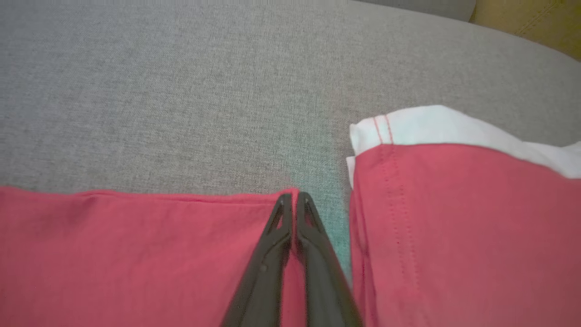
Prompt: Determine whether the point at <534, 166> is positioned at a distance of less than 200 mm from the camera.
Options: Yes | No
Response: Yes

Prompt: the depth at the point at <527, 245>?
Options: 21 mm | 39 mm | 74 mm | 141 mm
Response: 74 mm

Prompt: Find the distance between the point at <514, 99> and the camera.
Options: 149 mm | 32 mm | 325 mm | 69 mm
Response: 149 mm

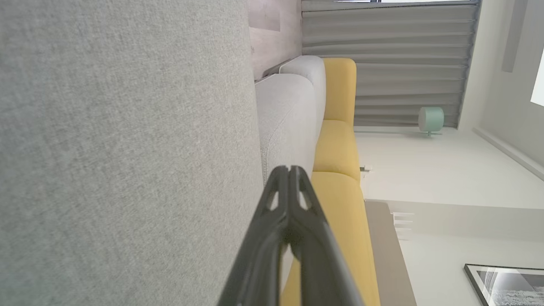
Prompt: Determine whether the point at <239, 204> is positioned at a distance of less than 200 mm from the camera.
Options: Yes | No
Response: No

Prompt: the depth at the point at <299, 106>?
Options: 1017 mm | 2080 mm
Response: 1017 mm

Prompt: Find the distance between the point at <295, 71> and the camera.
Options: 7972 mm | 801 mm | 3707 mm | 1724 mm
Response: 1724 mm

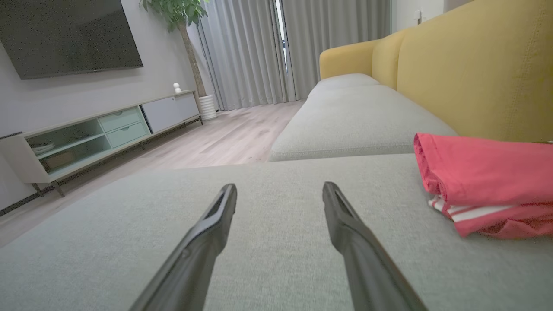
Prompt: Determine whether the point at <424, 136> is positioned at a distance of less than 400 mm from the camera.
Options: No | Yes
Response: Yes

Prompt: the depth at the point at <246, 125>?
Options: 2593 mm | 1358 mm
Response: 2593 mm

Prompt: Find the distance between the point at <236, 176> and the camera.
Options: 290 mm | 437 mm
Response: 437 mm

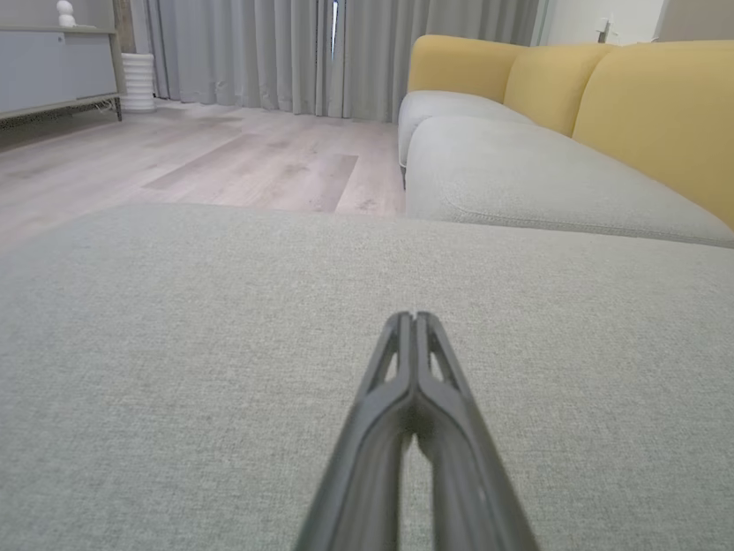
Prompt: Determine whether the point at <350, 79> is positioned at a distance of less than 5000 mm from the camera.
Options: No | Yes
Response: Yes

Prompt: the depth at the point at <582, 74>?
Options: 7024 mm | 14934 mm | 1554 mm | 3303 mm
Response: 1554 mm

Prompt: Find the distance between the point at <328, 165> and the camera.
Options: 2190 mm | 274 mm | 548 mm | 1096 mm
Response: 2190 mm

